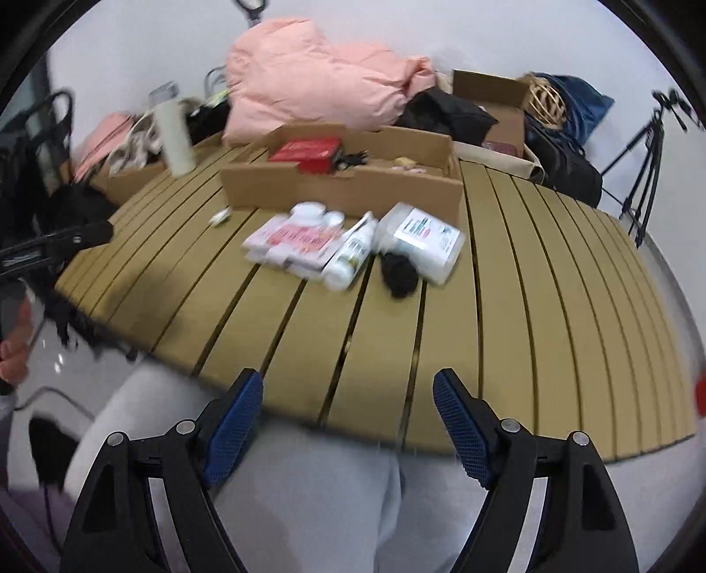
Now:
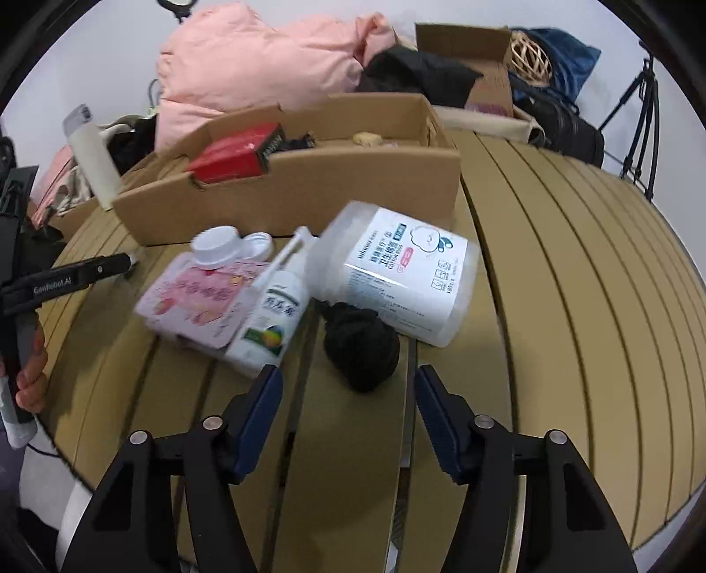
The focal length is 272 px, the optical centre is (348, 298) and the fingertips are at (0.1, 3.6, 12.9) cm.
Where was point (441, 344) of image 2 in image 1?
[439, 282]
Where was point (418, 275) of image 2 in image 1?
[431, 242]
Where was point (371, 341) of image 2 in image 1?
[404, 269]
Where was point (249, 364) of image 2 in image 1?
[339, 275]
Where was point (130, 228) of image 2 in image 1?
[228, 192]
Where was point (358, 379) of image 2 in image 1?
[396, 290]
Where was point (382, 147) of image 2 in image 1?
[416, 171]
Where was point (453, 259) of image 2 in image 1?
[450, 238]
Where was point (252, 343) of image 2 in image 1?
[342, 262]
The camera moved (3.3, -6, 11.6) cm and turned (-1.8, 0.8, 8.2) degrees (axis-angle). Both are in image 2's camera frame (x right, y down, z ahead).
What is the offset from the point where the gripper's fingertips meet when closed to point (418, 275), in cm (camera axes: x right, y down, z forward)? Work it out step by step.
Same point in image 1: (431, 242)
Lens distortion: too large to triangulate
Depth ≈ 12.2 cm
Right of the camera = (x - centre x) × depth / focal length = (418 - 348) × 12.2 / 272 = 3.1 cm
Down from the camera = (y - centre y) × depth / focal length = (275 - 298) × 12.2 / 272 = -1.0 cm
Offset = (right, down, depth) - fingertips = (3.1, -1.0, 12.2) - (0.1, 3.6, 12.9) = (3.0, -4.6, -0.7) cm
Between the fingers? no
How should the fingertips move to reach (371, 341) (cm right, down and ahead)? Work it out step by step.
Same point in image 1: (404, 269)
Lens distortion: small
Without the rotation = (404, 269) rotated by (1.8, -0.8, -8.2) degrees = (395, 253)
Parallax in y = 253 - 341 = -88 px
Pixels from centre = 253 - 298 = -45 px
Depth = (focal length × move down - pixels from centre × move ahead) / parallax = (272 × (-6) - (-45) × 11.6) / (-88) = (-1632 - (-522)) / (-88) = -1110 / (-88) = 12.6 cm
Right of the camera = (x - centre x) × depth / focal length = (371 - 348) × 12.6 / 272 = 1.1 cm
Down from the camera = (y - centre y) × depth / focal length = (341 - 298) × 12.6 / 272 = 2.0 cm
Offset = (right, down, depth) - fingertips = (1.1, 2.0, 12.6) - (0.1, 3.6, 12.9) = (1.0, -1.6, -0.3) cm
Between the fingers? maybe
